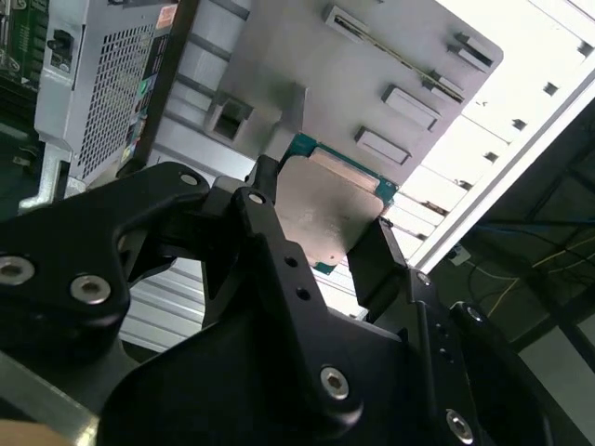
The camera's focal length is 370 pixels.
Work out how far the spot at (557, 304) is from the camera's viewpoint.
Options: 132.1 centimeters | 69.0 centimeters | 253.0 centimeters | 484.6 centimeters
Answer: 132.1 centimeters
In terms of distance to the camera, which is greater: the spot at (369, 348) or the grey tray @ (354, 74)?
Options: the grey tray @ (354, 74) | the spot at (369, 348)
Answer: the grey tray @ (354, 74)
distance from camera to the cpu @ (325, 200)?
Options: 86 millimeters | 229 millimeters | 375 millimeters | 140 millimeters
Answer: 140 millimeters
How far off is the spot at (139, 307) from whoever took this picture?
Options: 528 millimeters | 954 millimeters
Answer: 528 millimeters
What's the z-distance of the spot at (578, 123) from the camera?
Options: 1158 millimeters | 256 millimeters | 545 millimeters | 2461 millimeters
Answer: 1158 millimeters
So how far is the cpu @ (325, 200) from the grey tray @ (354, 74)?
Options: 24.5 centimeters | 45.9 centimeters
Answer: 24.5 centimeters
